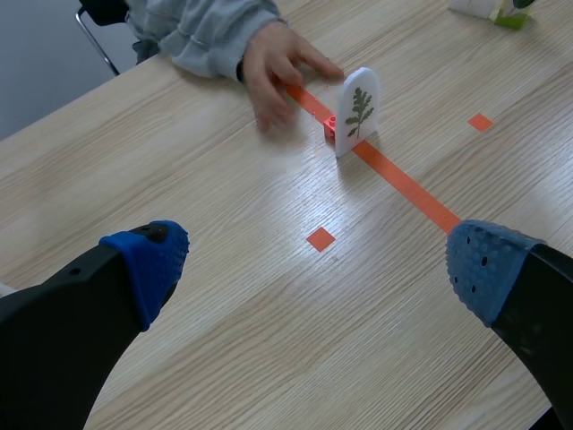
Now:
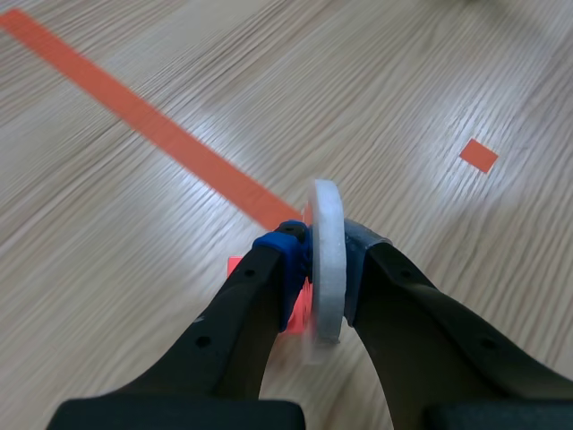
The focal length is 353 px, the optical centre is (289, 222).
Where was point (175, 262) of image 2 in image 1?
[299, 154]
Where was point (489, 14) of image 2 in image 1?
[522, 41]
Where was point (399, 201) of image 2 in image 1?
[423, 141]
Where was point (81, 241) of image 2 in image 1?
[257, 141]
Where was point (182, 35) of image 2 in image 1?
[320, 49]
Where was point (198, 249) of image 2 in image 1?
[310, 150]
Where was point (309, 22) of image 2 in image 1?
[395, 44]
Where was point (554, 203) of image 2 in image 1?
[523, 153]
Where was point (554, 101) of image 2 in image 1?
[550, 97]
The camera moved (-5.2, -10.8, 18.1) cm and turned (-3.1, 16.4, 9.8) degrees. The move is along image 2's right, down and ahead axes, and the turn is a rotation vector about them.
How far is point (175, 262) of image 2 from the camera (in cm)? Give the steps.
Match in image 1: (299, 154)
Lens distortion: small
Corrected for the turn = (299, 154) rotated by (3.1, -16.4, -9.8) degrees = (182, 139)
Parallax in y = 139 - 262 = -123 px
Pixels from centre = 139 - 222 = -83 px
Depth = (focal length · move down - pixels from centre · move ahead) / parallax = (353 · (-10.8) - (-83) · 18.1) / (-123) = (-3812.4 - (-1502.3)) / (-123) = -2310.1 / (-123) = 18.8 cm
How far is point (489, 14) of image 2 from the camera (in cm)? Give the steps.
Match in image 1: (522, 41)
Lens distortion: small
Corrected for the turn = (522, 41) rotated by (3.1, -16.4, -9.8) degrees = (371, 14)
Parallax in x = 371 - 489 = -118 px
Pixels from centre = 371 - 289 = 82 px
Depth = (focal length · move right - pixels from centre · move ahead) / parallax = (353 · (-5.2) - 82 · 18.1) / (-118) = (-1835.6 - 1484.2) / (-118) = -3319.8 / (-118) = 28.1 cm
